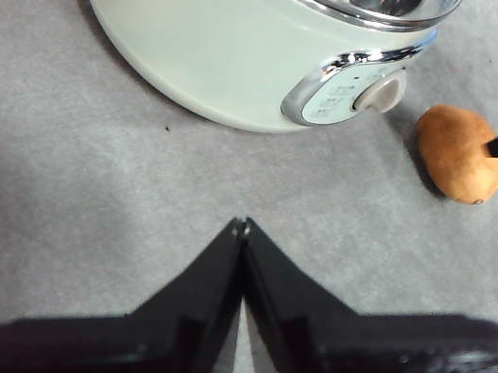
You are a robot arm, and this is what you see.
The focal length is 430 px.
### Judged from the camera's view, is the sentence 'the potato is not on the gripper's left' false or true?
(A) true
(B) false
A

### Would an arrow drawn from the gripper pointing away from the potato aim to the right or left?
(A) right
(B) left
B

